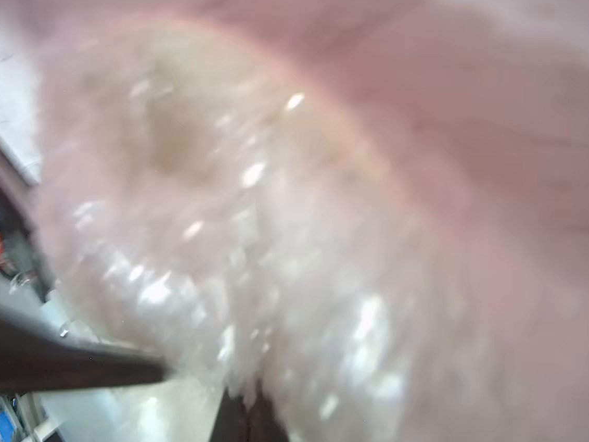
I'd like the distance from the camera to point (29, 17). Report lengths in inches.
Somewhere near 5.2 in.

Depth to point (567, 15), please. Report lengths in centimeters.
Its depth is about 5.0 cm.

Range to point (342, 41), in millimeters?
I'd say 66 mm.

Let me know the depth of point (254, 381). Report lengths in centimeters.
Somewhere near 8.7 cm.

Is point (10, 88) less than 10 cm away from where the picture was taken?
No

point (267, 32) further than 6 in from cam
No

